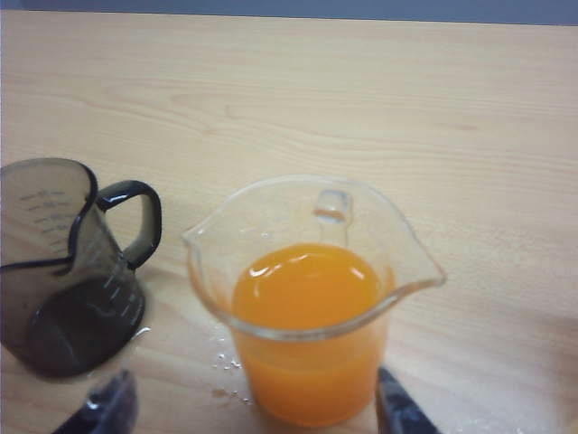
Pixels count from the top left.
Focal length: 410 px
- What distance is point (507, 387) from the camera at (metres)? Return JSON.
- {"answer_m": 0.14}
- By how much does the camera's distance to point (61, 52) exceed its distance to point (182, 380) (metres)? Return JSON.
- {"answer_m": 0.27}
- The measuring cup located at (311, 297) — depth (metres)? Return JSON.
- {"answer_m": 0.13}
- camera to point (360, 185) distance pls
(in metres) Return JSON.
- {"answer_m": 0.22}
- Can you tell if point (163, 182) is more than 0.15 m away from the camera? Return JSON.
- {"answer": true}
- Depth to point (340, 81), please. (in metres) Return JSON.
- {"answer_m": 0.32}
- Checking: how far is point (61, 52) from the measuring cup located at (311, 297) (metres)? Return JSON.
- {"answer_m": 0.42}
